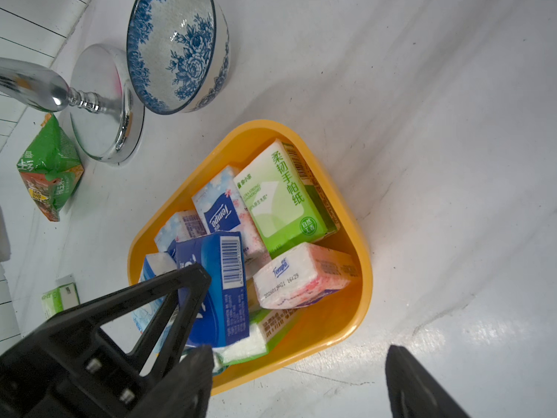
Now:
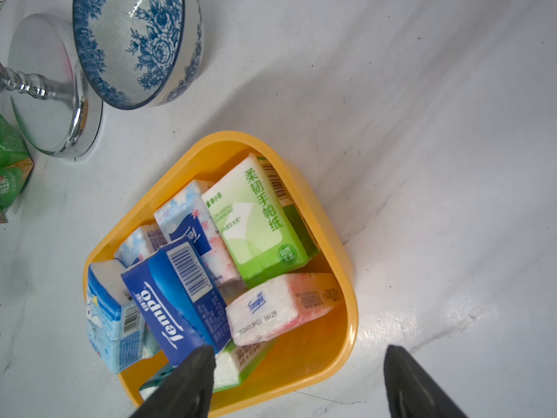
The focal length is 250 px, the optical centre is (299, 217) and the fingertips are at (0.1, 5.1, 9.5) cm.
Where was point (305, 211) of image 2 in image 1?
[324, 187]
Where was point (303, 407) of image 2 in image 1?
[315, 388]
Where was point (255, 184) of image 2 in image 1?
[280, 164]
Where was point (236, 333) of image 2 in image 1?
[262, 297]
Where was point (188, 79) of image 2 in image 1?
[217, 88]
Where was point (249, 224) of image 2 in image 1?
[274, 201]
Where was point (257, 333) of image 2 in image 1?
[281, 295]
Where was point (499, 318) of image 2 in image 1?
[498, 295]
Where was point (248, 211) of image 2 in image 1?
[274, 188]
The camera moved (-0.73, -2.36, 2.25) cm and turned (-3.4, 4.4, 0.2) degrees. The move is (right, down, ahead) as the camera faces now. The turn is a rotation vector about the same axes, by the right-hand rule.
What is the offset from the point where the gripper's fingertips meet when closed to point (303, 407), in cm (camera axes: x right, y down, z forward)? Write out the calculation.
Same point in image 1: (315, 388)
Lens distortion: small
With the camera's turn undone = (315, 388) rotated by (3.4, -4.4, -0.2) degrees = (296, 367)
Disparity in y = 367 - 407 = -40 px
Pixels from centre = 367 - 217 = 150 px
Depth = (focal length · move down - pixels from centre · move ahead) / disparity = (250 · (-2.36) - 150 · 2.25) / (-40) = (-590 - 337.5) / (-40) = -927.5 / (-40) = 23.2 cm
Right of the camera ≈ 0.4 cm
Down from the camera ≈ 16.4 cm
From the fingertips = (right, down, depth) - fingertips = (0.4, 16.4, 23.2) - (0.1, 5.1, 9.5) = (0.3, 11.3, 13.7) cm
Between the fingers? no
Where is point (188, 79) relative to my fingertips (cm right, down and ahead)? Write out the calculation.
Same point in image 1: (217, 88)
Lens distortion: small, but non-square pixels can throw off triangulation
Depth by eye ≈ 19.8 cm
Right of the camera ≈ -8.8 cm
Down from the camera ≈ -10.2 cm
From the fingertips = (right, down, depth) - fingertips = (-8.8, -10.2, 19.8) - (0.1, 5.1, 9.5) = (-8.9, -15.3, 10.3) cm
Between the fingers? no
